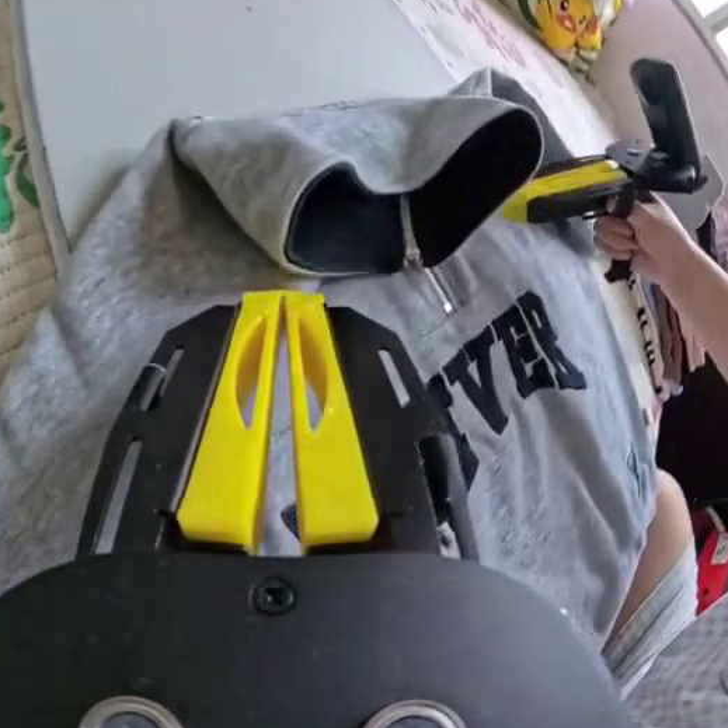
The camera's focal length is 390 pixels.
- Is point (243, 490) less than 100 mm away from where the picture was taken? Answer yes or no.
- yes
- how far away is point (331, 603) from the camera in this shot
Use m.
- 0.052 m
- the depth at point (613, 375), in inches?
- 18.4 in
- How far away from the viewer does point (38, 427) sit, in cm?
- 13.3 cm
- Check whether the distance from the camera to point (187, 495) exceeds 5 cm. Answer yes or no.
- yes
